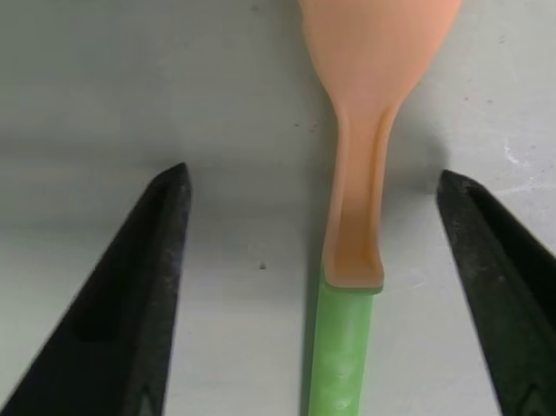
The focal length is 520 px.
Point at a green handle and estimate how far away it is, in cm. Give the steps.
Pixel: (337, 375)
Endpoints: (309, 369), (363, 378)
Span in pixels = √((363 - 309)² + (378 - 369)²) = 55 px
Actual span ≈ 1.5 cm
Distance from the camera = focal length · actual span / span in pixels = 520 · 1.5 / 55 = 14.2 cm
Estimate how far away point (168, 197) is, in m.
0.12
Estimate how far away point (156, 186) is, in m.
0.12
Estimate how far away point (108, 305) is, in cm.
8.8
